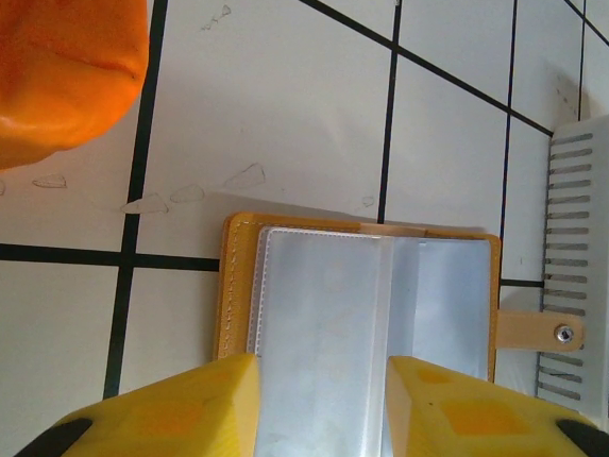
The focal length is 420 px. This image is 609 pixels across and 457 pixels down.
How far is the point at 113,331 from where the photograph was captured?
116 millimetres

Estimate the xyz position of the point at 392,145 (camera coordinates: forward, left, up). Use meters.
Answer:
(0.182, -0.039, 0.036)

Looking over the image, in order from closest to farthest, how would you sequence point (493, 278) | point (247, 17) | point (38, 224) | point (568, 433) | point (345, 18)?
point (568, 433), point (38, 224), point (247, 17), point (345, 18), point (493, 278)

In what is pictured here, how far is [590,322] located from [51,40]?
0.277m

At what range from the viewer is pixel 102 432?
6.2 centimetres

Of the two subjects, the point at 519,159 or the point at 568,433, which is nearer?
the point at 568,433

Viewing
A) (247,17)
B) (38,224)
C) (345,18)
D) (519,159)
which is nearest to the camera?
(38,224)

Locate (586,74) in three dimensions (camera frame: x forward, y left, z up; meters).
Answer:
(0.307, -0.213, 0.116)

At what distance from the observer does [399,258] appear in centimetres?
17.6

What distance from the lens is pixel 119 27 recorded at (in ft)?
0.235

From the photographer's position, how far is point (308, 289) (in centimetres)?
14.7

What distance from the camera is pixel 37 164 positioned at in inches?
4.15

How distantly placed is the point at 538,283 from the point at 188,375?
0.250 metres

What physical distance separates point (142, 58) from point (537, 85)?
10.37 inches

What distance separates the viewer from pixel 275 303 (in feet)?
0.454

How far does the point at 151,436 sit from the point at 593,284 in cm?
25.5

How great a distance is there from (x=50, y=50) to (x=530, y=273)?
0.270m

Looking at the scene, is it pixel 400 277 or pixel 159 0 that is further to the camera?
pixel 400 277

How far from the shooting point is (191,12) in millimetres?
128

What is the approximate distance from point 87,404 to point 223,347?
0.128 ft

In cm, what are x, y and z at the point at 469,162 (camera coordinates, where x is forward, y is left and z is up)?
(21.6, -8.6, 3.5)

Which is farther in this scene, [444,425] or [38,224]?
[38,224]

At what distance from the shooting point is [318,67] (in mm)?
157
